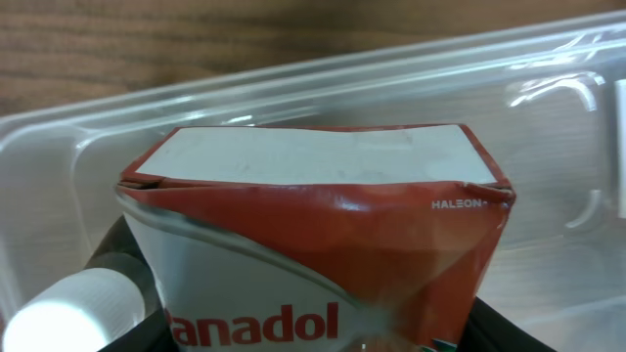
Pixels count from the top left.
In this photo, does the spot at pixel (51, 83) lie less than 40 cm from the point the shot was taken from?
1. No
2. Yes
2
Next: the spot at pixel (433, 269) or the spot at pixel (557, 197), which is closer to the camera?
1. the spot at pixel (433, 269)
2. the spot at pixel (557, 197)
1
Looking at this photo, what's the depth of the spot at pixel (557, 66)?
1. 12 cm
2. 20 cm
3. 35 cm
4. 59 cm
2
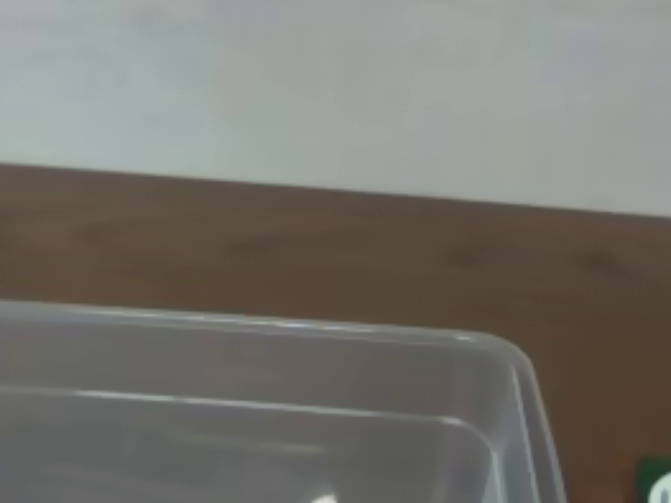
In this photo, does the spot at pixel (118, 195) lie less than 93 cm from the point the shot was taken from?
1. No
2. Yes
2
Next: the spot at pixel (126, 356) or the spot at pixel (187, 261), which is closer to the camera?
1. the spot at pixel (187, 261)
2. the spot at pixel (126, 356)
2
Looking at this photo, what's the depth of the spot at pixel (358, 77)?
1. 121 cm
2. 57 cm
2
